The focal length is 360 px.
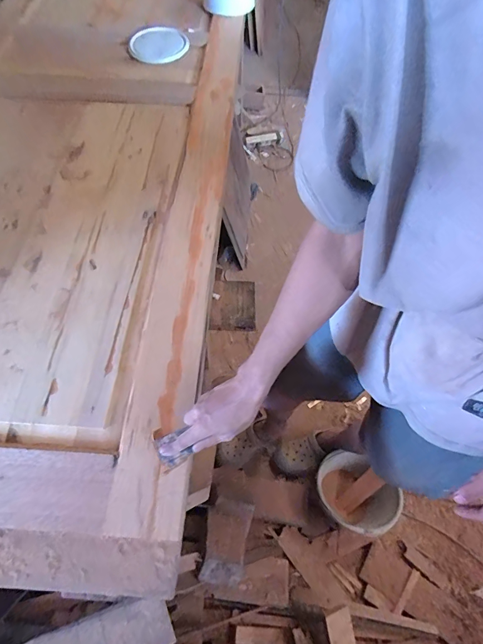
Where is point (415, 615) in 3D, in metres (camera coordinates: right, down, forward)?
(0.527, 0.889, 1.088)

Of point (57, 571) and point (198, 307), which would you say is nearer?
point (57, 571)

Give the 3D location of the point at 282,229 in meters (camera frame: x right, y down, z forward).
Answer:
(0.223, -0.505, 1.961)

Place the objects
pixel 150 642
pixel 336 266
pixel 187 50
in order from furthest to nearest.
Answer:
1. pixel 187 50
2. pixel 150 642
3. pixel 336 266

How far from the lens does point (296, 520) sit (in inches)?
46.53

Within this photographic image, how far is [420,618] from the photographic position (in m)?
1.09

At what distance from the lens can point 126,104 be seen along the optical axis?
997 mm

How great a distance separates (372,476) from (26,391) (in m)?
1.05

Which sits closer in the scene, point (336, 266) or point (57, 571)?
point (336, 266)

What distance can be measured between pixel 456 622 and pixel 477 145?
55.77 inches

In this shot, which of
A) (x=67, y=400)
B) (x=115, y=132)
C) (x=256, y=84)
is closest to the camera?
(x=67, y=400)

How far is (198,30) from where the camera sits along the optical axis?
1164mm

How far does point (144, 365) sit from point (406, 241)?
1.452ft

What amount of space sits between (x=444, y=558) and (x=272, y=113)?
2544 millimetres

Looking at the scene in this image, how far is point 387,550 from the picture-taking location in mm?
1174

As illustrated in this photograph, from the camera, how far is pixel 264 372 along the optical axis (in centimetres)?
46.5

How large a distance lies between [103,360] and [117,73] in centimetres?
91.6

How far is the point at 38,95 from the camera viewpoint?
0.98 meters

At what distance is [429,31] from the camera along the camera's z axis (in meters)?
0.22

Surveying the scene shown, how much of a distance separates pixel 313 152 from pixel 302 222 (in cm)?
173.0

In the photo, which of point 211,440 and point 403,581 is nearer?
point 211,440

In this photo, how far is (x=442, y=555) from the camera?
3.896 feet

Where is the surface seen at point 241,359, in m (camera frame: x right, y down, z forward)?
(0.001, 0.152, 1.456)
